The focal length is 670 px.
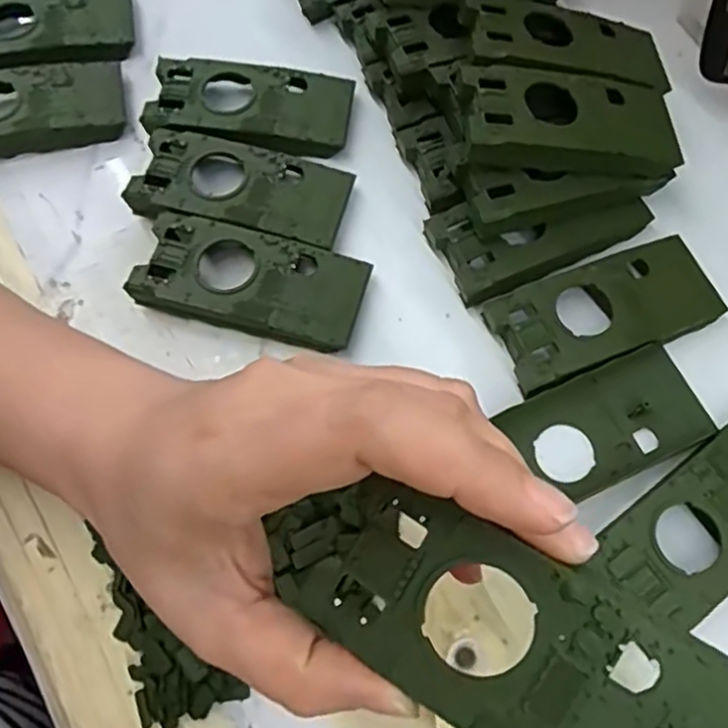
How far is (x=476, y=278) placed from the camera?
30.4 cm

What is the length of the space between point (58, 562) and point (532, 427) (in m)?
0.207

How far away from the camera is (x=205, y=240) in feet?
1.056

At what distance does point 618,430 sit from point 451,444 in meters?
0.188

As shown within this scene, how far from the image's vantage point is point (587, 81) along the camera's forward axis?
0.994 feet

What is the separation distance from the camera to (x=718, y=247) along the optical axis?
318 mm

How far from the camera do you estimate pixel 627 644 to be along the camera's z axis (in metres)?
0.150

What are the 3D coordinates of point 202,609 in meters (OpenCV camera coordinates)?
(-0.040, 0.061, 0.176)

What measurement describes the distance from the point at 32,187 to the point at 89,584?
208 millimetres

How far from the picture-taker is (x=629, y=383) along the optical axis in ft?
0.970

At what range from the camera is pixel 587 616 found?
15.3 centimetres

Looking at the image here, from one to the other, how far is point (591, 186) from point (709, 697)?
0.729 ft

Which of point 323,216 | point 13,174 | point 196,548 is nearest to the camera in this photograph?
point 196,548

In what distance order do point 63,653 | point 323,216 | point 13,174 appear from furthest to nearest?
point 13,174, point 323,216, point 63,653

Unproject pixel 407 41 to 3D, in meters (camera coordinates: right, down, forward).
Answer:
(0.023, -0.163, 0.333)

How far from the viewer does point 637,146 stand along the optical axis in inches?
11.55

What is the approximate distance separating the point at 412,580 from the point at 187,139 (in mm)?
267

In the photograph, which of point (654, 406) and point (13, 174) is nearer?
point (654, 406)

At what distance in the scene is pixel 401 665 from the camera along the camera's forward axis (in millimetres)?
164

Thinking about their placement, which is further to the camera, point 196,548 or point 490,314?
point 490,314

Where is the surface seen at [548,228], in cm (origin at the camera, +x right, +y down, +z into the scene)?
(8.8, -6.5, 31.2)

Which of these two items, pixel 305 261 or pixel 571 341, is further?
pixel 305 261
